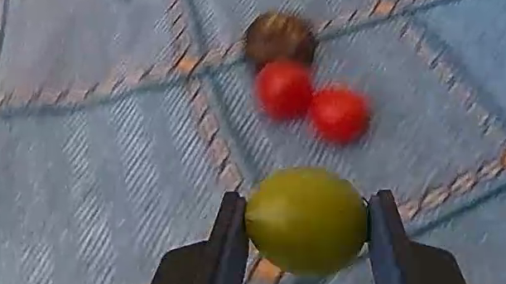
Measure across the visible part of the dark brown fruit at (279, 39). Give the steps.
Actual span: about 3.9 cm
Edges: (241, 42), (317, 37)
Span in the image = sqrt((317 - 241)^2 + (42 - 37)^2) = 76 px
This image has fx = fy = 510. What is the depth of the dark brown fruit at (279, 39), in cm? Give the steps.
Depth = focal length * actual span / span in the image = 510 * 3.9 / 76 = 26.2 cm
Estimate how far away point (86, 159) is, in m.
0.225
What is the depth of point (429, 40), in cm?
29.0
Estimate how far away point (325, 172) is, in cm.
11.9
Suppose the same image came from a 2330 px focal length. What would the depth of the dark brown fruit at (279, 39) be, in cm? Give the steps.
Depth = focal length * actual span / span in the image = 2330 * 3.9 / 76 = 119.6 cm
